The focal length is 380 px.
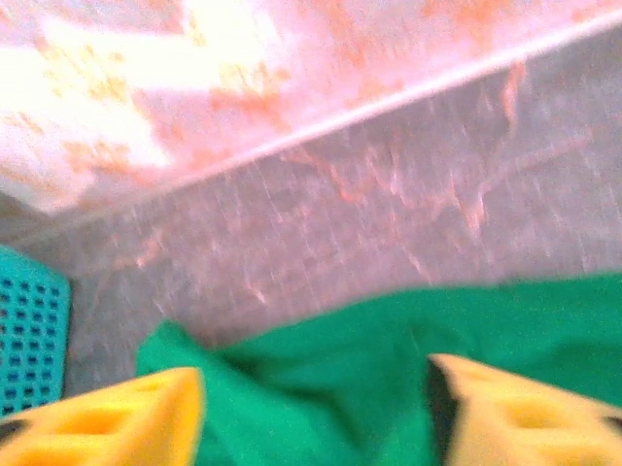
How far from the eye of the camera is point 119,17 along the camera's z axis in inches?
7.50

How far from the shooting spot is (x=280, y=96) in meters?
0.255

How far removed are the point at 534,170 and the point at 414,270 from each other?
0.263 feet

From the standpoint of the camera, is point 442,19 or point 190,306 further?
point 190,306

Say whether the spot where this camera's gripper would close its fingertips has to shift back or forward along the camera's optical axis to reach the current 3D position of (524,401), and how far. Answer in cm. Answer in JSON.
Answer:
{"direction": "back", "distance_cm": 2.3}

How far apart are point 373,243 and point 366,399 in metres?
0.085

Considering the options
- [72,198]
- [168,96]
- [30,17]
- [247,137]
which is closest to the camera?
[30,17]

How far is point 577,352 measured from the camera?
16.7 centimetres

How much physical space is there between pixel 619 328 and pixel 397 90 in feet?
0.564

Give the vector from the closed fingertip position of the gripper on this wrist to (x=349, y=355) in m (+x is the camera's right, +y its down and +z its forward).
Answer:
(0.023, 0.032, 0.116)

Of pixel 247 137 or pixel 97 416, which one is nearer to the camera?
pixel 97 416

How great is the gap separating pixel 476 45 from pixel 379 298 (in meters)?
0.158

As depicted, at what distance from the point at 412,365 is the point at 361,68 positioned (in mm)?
178

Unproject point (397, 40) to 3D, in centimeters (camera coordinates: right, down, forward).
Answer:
(5.3, -11.3, 22.1)

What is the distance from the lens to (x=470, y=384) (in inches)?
2.91

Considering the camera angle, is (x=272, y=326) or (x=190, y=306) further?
(x=190, y=306)

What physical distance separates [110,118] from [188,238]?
97mm

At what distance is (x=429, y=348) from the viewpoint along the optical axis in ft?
0.637

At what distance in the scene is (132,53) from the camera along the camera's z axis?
0.695ft

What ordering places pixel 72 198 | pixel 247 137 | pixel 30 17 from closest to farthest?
1. pixel 30 17
2. pixel 247 137
3. pixel 72 198

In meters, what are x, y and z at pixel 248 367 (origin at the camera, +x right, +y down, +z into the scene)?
(-0.036, 0.082, 0.235)

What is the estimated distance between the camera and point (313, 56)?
22.7 cm

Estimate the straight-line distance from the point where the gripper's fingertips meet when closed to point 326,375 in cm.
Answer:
12.6

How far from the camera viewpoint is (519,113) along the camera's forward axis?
20.7cm

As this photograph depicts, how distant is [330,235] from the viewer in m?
0.237

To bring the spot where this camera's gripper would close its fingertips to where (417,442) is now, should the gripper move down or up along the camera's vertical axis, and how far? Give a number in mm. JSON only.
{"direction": "down", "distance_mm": 67}

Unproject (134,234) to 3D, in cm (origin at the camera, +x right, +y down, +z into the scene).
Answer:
(-14.1, 0.0, 31.3)
